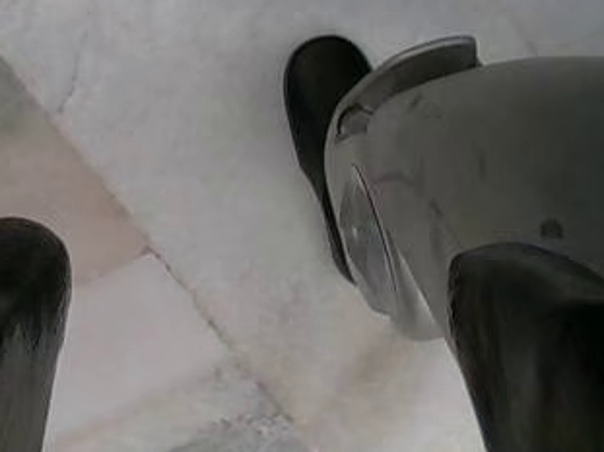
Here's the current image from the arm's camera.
closer: the surface at (445, 10) or the surface at (49, 291) = surface at (49, 291)
camera range to the surface at (265, 156) (metres) = 0.613
Distance (the surface at (94, 196), the surface at (358, 410)) (metres) = 0.279
the surface at (94, 196) distance from lens (metres) = 0.612
the surface at (129, 28) distance from viewpoint (metres) = 0.586
